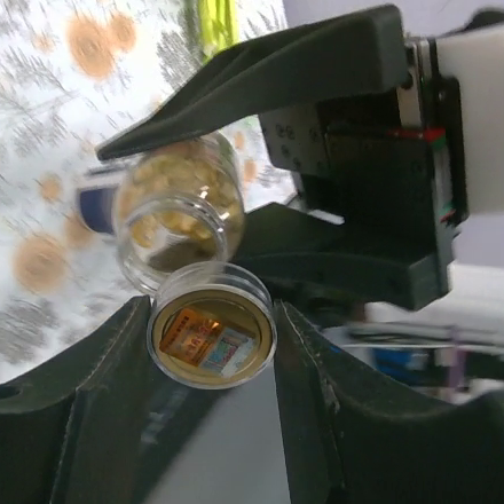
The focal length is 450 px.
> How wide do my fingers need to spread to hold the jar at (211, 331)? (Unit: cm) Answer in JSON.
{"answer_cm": 3.7}
